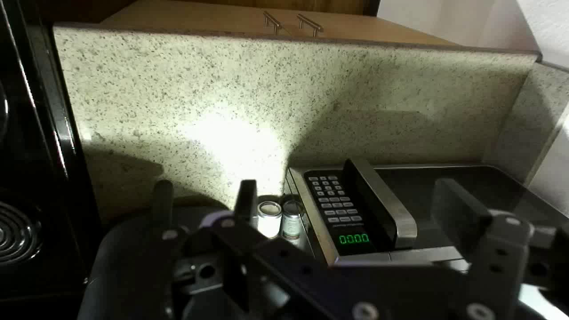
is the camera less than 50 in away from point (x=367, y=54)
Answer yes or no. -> yes
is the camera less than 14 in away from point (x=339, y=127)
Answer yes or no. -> no
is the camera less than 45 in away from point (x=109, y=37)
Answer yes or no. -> yes
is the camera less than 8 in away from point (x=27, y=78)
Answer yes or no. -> no
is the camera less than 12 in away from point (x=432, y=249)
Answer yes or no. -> no
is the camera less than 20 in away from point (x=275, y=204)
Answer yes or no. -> no
